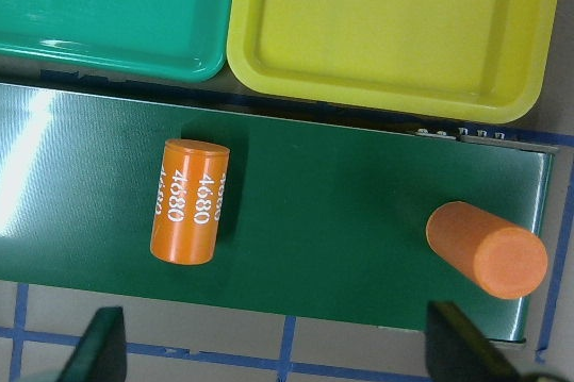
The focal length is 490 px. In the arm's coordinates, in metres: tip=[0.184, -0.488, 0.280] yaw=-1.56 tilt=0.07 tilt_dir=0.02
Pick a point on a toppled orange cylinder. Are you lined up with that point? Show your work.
Toppled orange cylinder: at (490, 248)
Going straight down, the gripper lands at: (252, 207)
Gap right in the image ≈ 0.146 m
Gap up in the image ≈ -0.017 m
Image right, in the arm's axes = (cos(yaw), sin(yaw)) = (cos(-1.56), sin(-1.56)) = (0.011, -1.000)
Image up, in the arm's axes = (-sin(yaw), cos(yaw)) = (1.000, 0.011)
Move = gap right · image right + gap up · image up = 0.146 · (0.011, -1.000) + (-0.017) · (1.000, 0.011) = (-0.015, -0.146) m
New position = tip + move = (0.184, -0.488) + (-0.015, -0.146) = (0.169, -0.634) m
Distance to move = √((-0.015)² + (-0.146)²) = 0.147 m
Lined up (within 0.02 m)? 0.147 ≥ 0.02, so no
